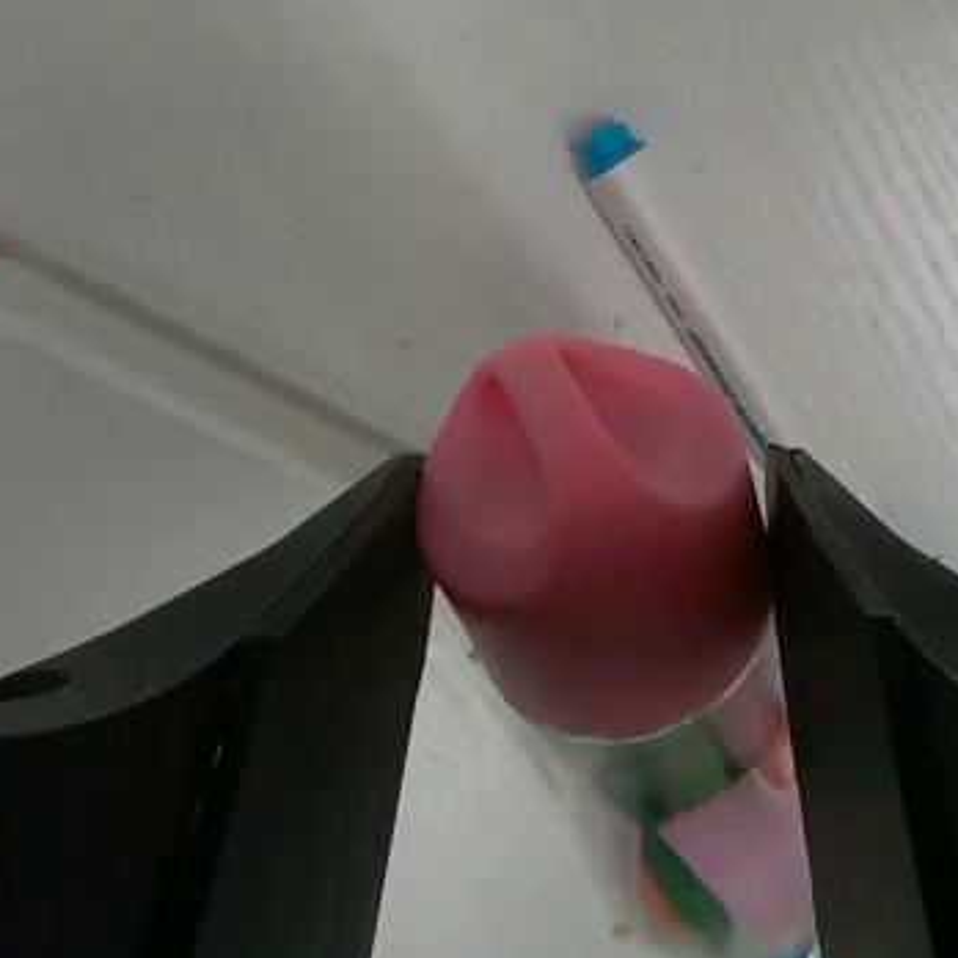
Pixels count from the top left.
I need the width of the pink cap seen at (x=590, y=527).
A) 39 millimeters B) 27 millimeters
A) 39 millimeters
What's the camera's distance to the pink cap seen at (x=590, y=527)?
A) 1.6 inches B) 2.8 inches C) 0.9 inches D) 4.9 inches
D) 4.9 inches
